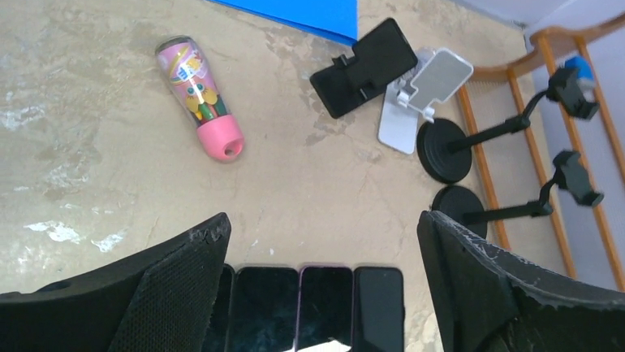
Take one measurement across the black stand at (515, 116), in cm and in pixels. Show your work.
True size ≈ 22.8 cm
Opposite edges: (420, 161), (580, 87)
Apparent size = sqrt((580 - 420)^2 + (161 - 87)^2) = 176 px
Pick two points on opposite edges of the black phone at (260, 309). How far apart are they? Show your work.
True size ≈ 7.1 cm
Opposite edges: (230, 308), (297, 311)
Apparent size = sqrt((297 - 230)^2 + (311 - 308)^2) = 67 px
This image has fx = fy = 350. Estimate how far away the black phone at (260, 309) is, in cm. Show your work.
Depth = focal length * true size / apparent size = 350 * 7.1 / 67 = 37.1 cm
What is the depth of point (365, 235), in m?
0.464
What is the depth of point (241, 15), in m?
0.450
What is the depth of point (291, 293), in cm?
38.7
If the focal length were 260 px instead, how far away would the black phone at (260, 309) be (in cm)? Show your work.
Depth = focal length * true size / apparent size = 260 * 7.1 / 67 = 27.6 cm
